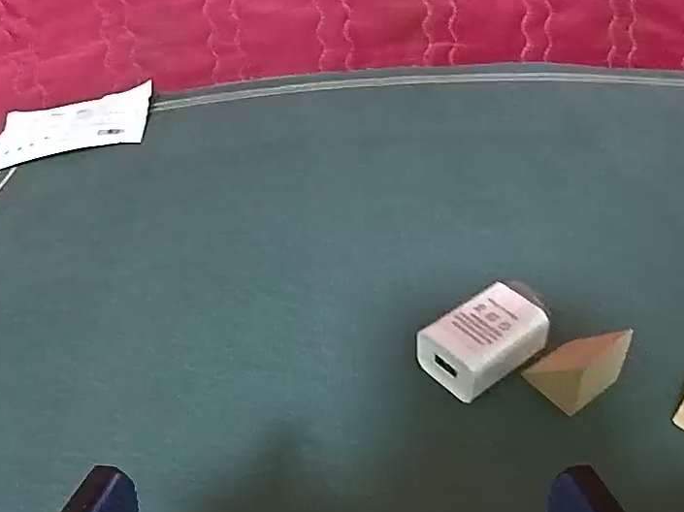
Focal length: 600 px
### Which way should the camera pan to bring the wooden wedge to the middle of the frame: left or right?
[A] right
[B] left
A

### With the camera turning rightward, would whatever is at the centre of the current view leave the shot later or earlier than the wooden wedge?
[A] earlier
[B] later
A

### Splitting the image down the middle, would the right piece hold less or more of the white charger than the left piece?
[A] more
[B] less
A

